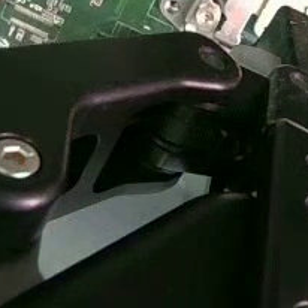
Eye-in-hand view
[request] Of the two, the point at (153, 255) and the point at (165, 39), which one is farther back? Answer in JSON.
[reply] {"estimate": "point at (165, 39)"}
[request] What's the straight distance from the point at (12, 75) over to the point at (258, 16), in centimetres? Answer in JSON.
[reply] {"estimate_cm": 13.9}
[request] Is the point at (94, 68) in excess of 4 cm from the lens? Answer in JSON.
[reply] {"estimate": true}
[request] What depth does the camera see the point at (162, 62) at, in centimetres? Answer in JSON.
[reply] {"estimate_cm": 10.5}
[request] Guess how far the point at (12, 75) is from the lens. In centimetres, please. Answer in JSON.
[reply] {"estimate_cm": 8.7}
